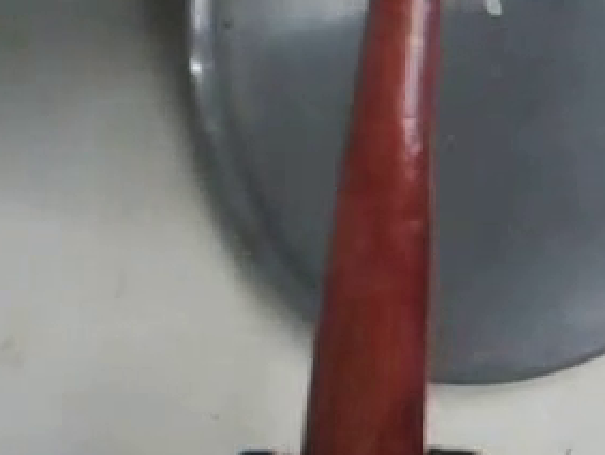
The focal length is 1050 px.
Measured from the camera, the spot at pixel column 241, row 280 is 22.3 cm away.
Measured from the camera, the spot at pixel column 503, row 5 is 22.6 cm away.
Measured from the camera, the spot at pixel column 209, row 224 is 21.2 cm away.
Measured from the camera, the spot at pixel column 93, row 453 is 22.2 cm away.
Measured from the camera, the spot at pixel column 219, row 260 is 21.8 cm away.
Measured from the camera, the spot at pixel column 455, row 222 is 24.3 cm away.
